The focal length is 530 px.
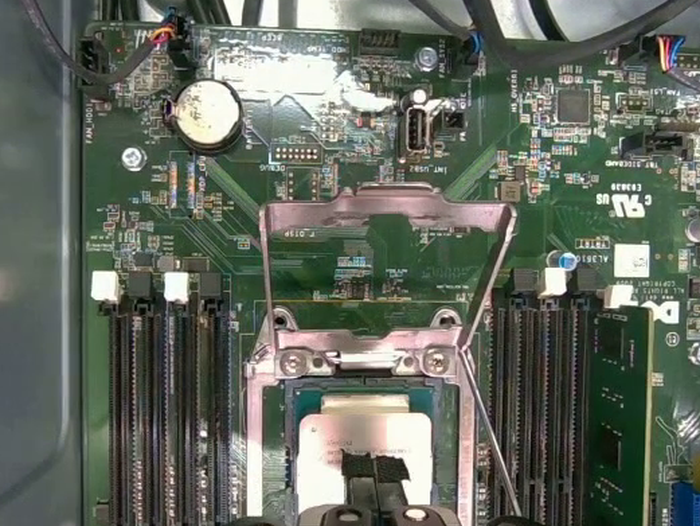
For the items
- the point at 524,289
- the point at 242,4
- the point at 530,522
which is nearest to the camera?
the point at 530,522

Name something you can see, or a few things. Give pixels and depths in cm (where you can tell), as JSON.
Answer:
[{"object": "hinged load plate", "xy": [384, 203]}, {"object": "motherboard", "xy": [560, 226], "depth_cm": 18.5}, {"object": "cpu socket", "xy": [329, 459], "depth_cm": 16.6}]

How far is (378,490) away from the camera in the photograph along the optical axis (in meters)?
0.121

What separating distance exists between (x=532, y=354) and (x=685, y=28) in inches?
5.43

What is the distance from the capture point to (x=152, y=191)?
0.171 meters

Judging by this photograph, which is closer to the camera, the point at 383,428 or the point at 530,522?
the point at 530,522

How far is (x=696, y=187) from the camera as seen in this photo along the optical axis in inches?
7.48

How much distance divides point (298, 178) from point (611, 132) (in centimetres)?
11.0

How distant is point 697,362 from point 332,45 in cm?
16.9

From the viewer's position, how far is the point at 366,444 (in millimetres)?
169

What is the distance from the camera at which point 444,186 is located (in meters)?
0.180

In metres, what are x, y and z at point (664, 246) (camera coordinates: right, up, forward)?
(0.111, 0.006, 0.189)

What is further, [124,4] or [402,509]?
[124,4]

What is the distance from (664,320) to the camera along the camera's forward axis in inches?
7.42

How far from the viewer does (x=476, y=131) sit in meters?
0.182

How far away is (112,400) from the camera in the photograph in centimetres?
16.7

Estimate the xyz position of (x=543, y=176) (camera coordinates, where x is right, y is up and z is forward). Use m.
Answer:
(0.067, 0.030, 0.184)

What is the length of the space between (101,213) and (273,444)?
0.093 meters
